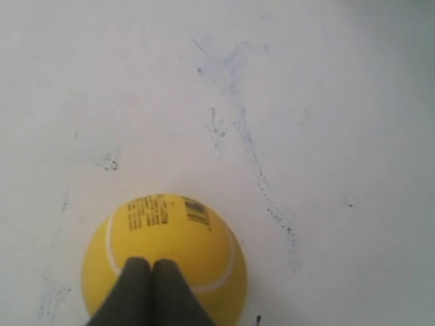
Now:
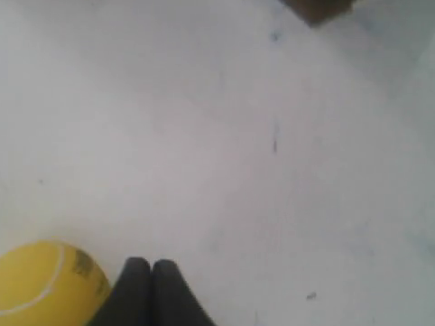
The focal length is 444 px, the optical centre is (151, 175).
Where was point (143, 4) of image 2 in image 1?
out of view
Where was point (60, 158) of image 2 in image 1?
[377, 179]
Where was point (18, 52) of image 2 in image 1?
[343, 56]
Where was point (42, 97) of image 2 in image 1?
[364, 108]
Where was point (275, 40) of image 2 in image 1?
out of view
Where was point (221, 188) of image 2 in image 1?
out of view
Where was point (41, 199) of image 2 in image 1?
[352, 224]
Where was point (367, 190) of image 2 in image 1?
out of view
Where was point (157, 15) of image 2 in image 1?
out of view
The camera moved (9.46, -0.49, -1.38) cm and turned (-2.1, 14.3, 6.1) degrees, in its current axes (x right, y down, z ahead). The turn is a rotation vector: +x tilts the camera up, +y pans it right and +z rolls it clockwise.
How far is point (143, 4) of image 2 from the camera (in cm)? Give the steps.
Match in image 1: out of view, so can't triangulate
Estimated depth ~ 25.0 cm
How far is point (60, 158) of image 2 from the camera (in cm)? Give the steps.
Match in image 1: (377, 179)
Lens distortion: small
With the camera's turn undone = (377, 179) rotated by (2.1, -14.3, -6.1) degrees = (250, 147)
Shift in x = 250 - 60 = 190 px
Pixels from centre = 250 - 151 = 99 px
Depth = (focal length * move right - pixels from centre * move ahead) / shift = (444 * 9.46 - 99 * (-1.38)) / 190 = (4200.24 - (-136.62)) / 190 = 4336.86 / 190 = 22.8 cm
